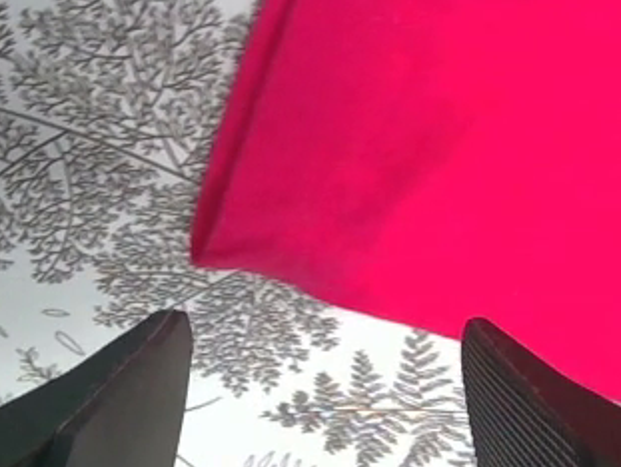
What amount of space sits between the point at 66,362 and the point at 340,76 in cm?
10.0

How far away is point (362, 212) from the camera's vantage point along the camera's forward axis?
18.6 cm

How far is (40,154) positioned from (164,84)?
3.2 centimetres

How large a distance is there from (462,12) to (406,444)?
12.4 centimetres

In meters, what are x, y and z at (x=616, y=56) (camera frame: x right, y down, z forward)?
(0.068, -0.039, 0.173)

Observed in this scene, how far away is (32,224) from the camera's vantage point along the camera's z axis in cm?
17.9

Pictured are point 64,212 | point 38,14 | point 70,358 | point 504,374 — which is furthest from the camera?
point 70,358

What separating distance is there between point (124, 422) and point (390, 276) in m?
0.102

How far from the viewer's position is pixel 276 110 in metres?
0.171

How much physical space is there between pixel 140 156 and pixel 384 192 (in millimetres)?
56

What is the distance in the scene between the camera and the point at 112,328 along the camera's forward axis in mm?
195

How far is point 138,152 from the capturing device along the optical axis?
173 mm

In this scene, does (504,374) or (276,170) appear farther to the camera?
(276,170)

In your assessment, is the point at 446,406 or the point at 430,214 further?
the point at 446,406

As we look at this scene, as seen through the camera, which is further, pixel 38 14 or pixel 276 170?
pixel 276 170

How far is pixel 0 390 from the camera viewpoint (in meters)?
0.201

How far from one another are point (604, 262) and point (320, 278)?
74 millimetres

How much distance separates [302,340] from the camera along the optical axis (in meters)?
0.203

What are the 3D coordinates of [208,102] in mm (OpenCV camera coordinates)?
(-22, -28, 169)

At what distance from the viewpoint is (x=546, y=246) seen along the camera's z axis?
0.645 feet

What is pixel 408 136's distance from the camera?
17.8cm

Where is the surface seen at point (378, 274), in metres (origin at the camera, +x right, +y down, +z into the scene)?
(0.017, 0.010, 0.195)

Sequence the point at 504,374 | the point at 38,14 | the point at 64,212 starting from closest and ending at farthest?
the point at 504,374
the point at 38,14
the point at 64,212
